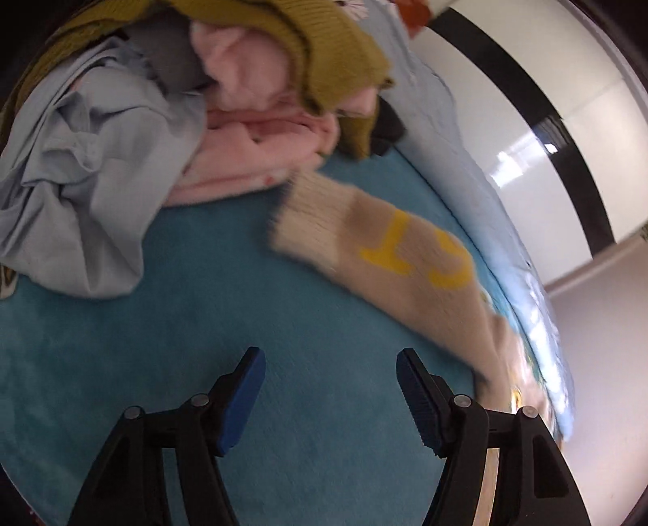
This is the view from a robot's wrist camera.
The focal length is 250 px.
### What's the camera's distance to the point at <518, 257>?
That's 490 mm.

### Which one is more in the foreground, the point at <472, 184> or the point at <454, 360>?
Pretty sure it's the point at <454, 360>.

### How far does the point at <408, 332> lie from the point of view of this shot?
Estimated at 194 mm.

